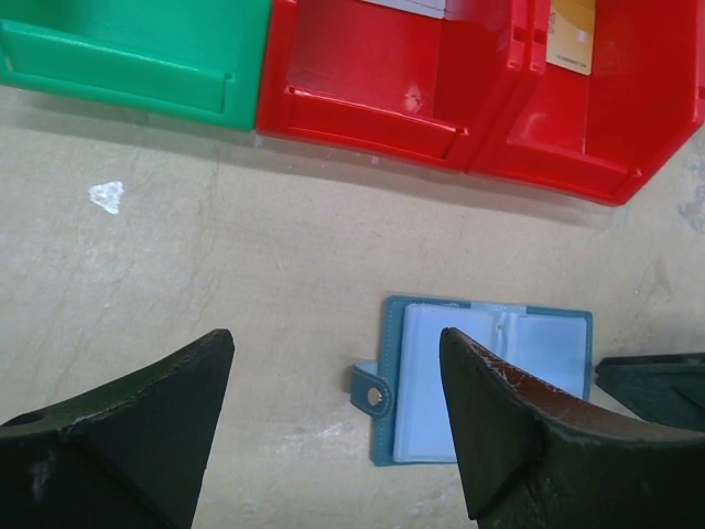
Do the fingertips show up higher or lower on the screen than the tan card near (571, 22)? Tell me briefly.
In the photo, the fingertips appear lower than the tan card near (571, 22).

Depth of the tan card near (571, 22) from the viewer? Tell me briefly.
Looks like 30.5 cm.

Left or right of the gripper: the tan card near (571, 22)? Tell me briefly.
My answer: right.

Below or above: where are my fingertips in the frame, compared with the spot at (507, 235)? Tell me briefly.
In the frame, the fingertips are below the spot at (507, 235).

